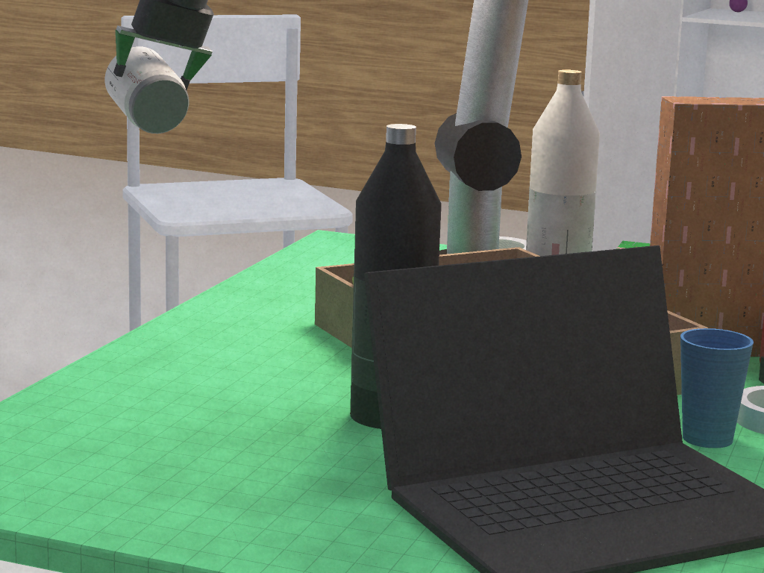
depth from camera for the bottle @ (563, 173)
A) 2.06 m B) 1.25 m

A

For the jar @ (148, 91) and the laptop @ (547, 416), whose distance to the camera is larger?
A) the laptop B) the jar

B

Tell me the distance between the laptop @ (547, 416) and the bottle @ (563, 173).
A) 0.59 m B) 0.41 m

A

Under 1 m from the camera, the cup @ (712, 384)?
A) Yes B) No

B

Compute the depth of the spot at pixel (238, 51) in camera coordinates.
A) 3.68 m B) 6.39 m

A

